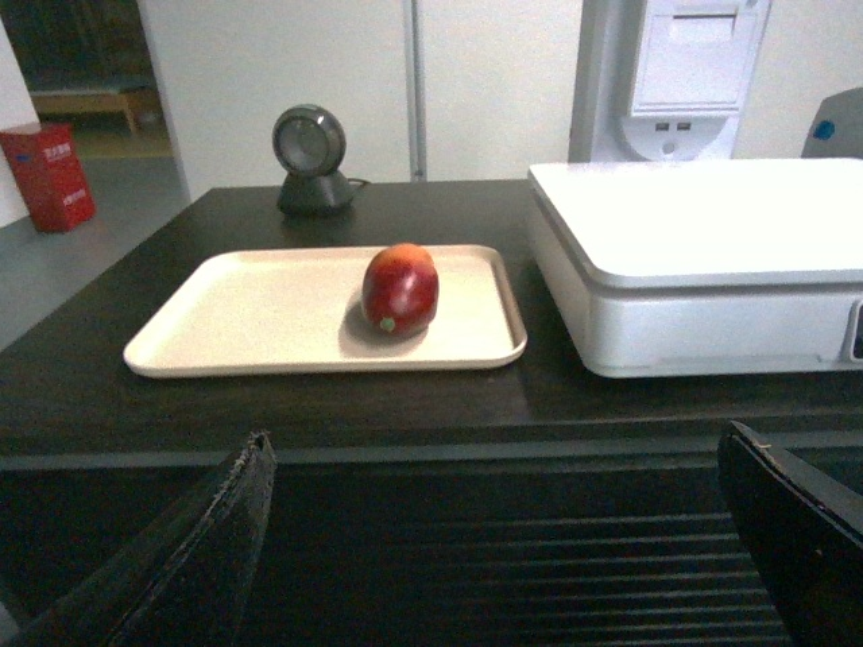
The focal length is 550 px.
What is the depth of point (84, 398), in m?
0.378
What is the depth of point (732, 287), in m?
0.332
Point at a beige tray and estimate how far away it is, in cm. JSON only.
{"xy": [244, 317], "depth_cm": 47.4}
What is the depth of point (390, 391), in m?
0.377
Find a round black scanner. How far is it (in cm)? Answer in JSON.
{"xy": [313, 161], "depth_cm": 70.1}
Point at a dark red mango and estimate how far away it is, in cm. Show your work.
Pixel: (401, 289)
Edge pixels: (362, 289), (438, 289)
Size in pixels = 438 - 362 = 76 px
Physical size: about 6.0 cm
Distance = focal length * physical size / size in pixels = 550 * 6.0 / 76 = 43.4 cm
